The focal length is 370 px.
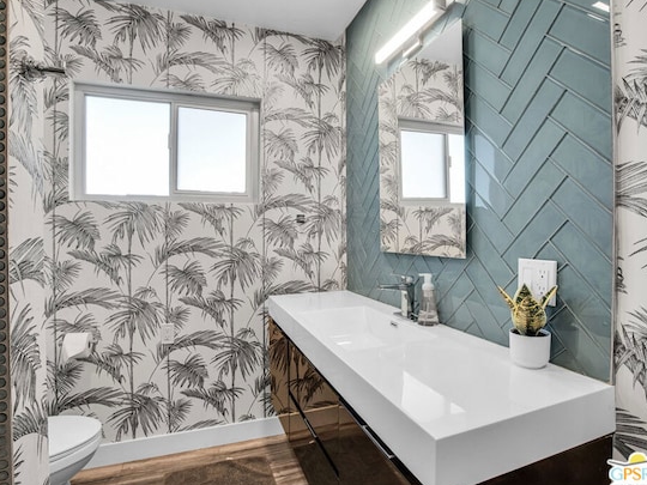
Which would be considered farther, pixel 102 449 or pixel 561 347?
pixel 102 449

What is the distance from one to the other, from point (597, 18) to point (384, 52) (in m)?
1.10

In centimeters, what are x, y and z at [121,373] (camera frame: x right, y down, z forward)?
(-112, 72, 210)

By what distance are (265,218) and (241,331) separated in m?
0.71

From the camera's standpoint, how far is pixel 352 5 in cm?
212

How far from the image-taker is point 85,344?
197 centimetres

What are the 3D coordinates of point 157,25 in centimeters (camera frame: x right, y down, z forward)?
(-95, -124, 214)

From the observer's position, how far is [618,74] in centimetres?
86

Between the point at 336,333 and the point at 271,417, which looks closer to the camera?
the point at 336,333

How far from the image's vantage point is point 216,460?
2.10 metres

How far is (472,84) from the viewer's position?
4.37ft

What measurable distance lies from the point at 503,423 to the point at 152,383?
78.1 inches

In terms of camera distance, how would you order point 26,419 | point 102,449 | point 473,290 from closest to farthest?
1. point 26,419
2. point 473,290
3. point 102,449

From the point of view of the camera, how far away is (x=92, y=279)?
2.06m

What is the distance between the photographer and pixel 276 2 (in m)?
2.09

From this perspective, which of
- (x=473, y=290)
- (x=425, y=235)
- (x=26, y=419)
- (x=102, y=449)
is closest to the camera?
(x=26, y=419)

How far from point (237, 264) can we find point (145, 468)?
3.92 feet

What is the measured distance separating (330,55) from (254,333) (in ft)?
6.18

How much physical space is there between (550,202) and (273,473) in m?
1.85

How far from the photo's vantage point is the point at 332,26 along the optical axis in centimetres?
232

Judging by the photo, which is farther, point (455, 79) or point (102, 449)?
point (102, 449)

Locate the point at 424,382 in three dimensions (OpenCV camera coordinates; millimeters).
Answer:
(259, 358, 945)

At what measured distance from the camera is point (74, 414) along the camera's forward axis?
2.05m
